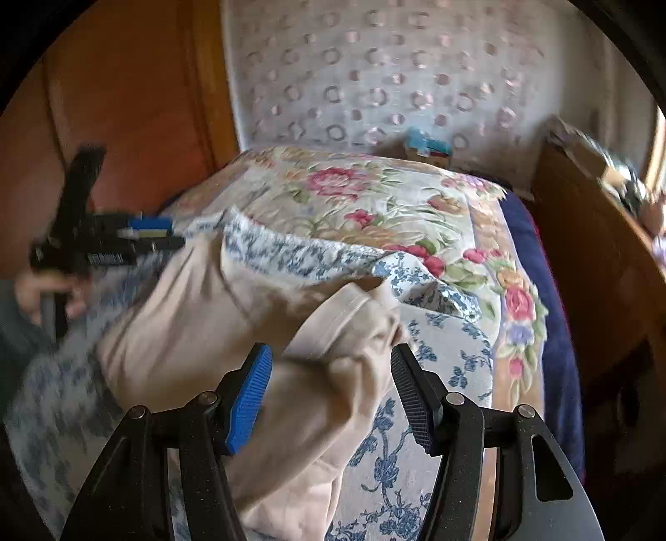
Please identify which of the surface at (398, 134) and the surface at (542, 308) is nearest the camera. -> the surface at (542, 308)
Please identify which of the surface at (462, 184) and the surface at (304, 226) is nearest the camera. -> the surface at (304, 226)
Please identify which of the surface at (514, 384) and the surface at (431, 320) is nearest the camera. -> the surface at (431, 320)
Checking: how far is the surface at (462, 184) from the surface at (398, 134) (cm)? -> ~83.6 cm
